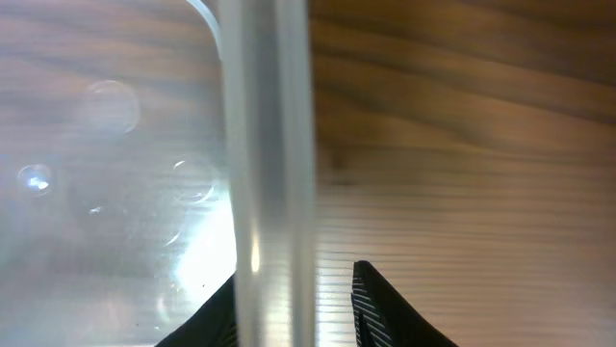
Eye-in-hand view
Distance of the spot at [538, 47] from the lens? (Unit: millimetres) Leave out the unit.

124

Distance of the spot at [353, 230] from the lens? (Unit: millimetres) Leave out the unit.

134

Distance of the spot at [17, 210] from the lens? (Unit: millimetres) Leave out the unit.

124

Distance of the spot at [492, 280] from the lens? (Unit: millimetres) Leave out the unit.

143

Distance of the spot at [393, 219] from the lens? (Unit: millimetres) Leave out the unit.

134

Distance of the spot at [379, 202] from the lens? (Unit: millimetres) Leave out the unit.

133

